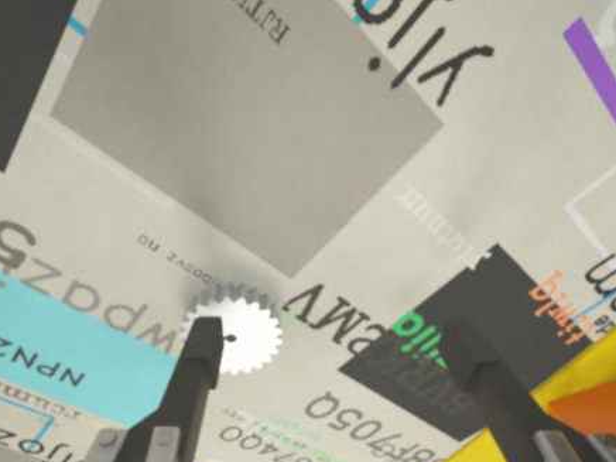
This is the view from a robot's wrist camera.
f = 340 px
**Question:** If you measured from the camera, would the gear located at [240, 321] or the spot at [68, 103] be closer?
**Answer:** the spot at [68, 103]

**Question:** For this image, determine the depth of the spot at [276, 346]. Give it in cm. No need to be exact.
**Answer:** about 16 cm

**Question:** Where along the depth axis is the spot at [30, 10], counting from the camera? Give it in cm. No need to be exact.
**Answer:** about 10 cm

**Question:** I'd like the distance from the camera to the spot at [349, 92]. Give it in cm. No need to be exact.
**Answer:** about 12 cm

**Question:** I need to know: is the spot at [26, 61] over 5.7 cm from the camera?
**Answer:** yes

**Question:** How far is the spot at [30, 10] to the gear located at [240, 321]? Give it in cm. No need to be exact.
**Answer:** about 12 cm

